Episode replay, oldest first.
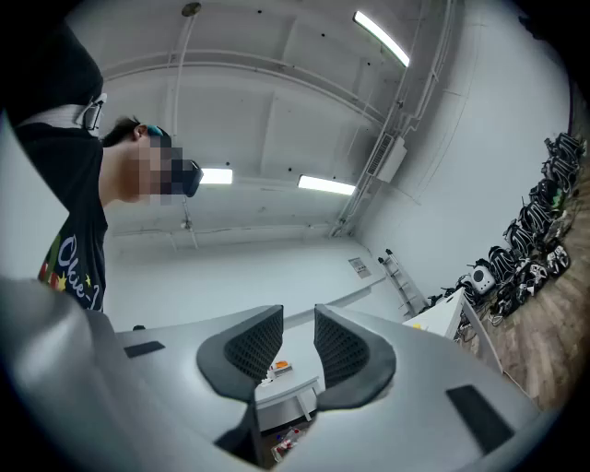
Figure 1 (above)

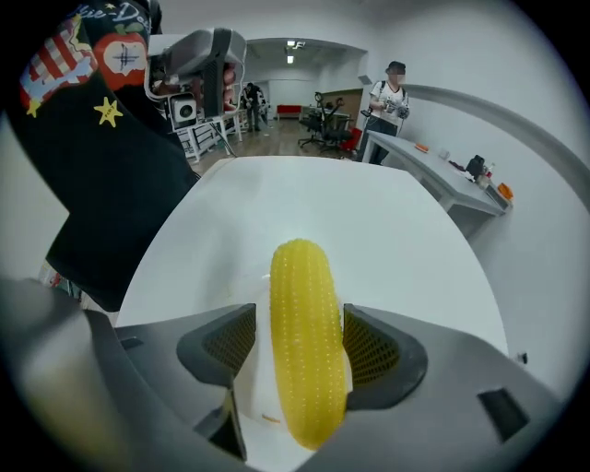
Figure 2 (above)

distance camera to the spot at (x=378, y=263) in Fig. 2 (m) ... 0.21
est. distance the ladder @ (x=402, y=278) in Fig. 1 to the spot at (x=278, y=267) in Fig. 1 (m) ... 3.04
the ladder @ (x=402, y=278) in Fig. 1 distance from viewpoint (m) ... 2.91
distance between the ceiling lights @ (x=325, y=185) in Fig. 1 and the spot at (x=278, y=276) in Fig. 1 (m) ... 1.86
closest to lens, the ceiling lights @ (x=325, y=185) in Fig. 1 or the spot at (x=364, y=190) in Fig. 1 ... ceiling lights @ (x=325, y=185) in Fig. 1
